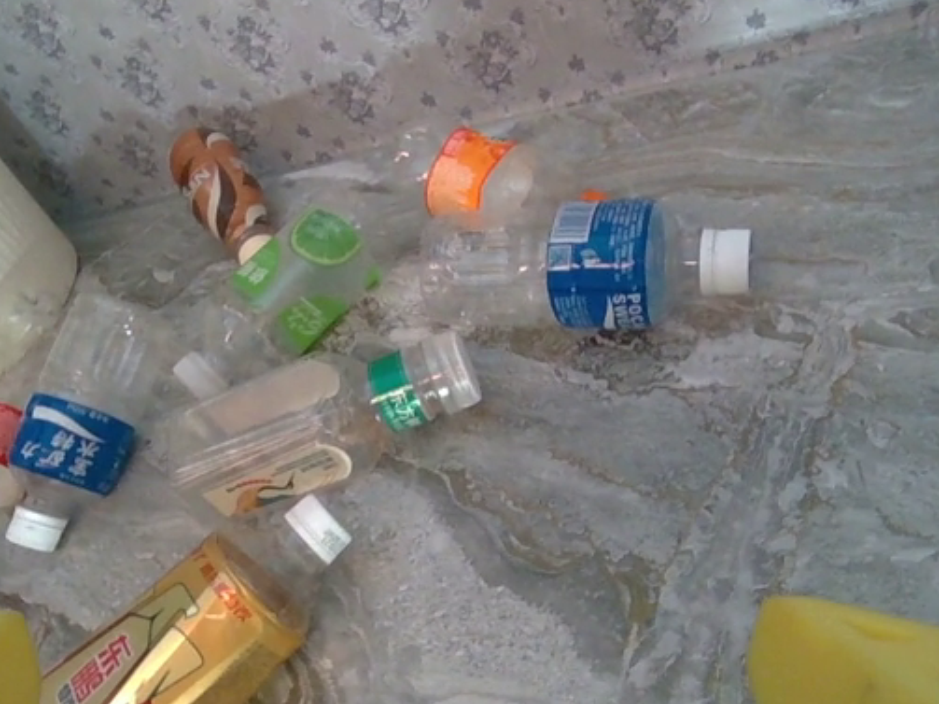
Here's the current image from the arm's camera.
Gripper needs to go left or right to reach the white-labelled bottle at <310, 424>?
left

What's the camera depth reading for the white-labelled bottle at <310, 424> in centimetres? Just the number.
36.4

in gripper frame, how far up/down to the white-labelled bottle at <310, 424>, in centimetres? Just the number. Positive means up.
-11.0

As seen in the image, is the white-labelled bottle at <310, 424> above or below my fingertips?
above

